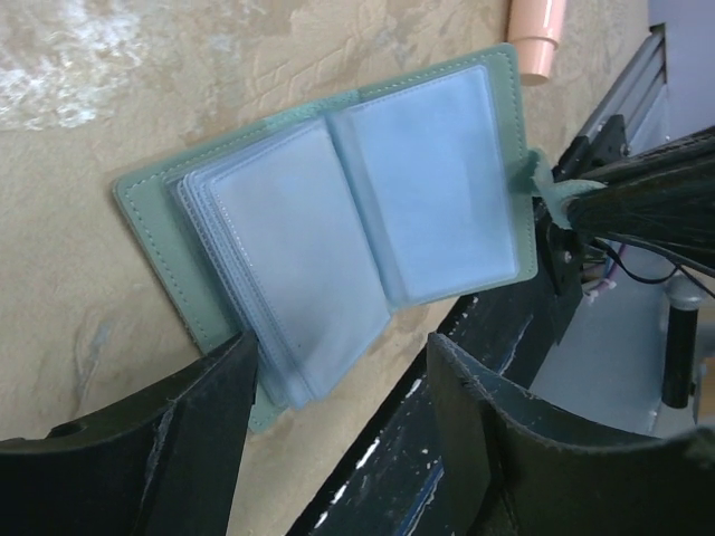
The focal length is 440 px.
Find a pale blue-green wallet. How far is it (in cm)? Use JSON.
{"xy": [359, 206], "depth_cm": 17.3}
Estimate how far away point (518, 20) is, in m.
0.260
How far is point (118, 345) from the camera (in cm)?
13.2
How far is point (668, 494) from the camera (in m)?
0.039
